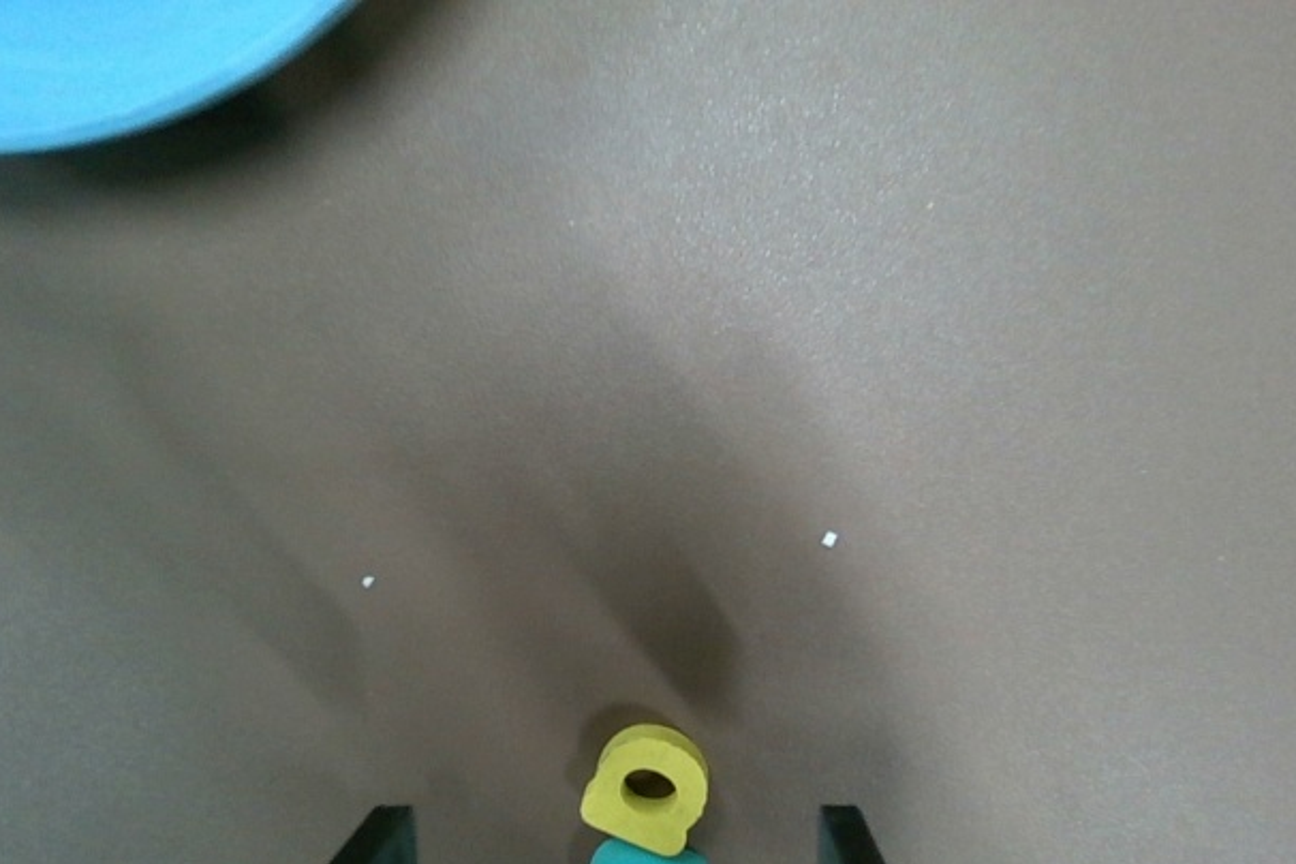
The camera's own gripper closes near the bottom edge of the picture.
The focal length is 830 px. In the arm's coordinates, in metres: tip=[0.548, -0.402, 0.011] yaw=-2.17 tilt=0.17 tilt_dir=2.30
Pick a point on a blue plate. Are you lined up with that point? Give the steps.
Blue plate: at (75, 73)
Spot straight below the gripper: (622, 805)
Gap right in the image ~ -0.087 m
Gap up in the image ~ 0.142 m
Image right, in the arm's axes = (cos(yaw), sin(yaw)) = (cos(-2.17), sin(-2.17)) = (-0.564, -0.826)
Image up, in the arm's axes = (-sin(yaw), cos(yaw)) = (0.826, -0.564)
Move = gap right * image right + gap up * image up = -0.087 * (-0.564, -0.826) + 0.142 * (0.826, -0.564) = (0.166, -0.008) m
Goal = tip + move = (0.548, -0.402) + (0.166, -0.008) = (0.714, -0.410) m
Distance to move = sqrt(0.166**2 + (-0.008)**2) = 0.166 m
Lined up (within 0.02 m)? 0.166 >= 0.02, so no
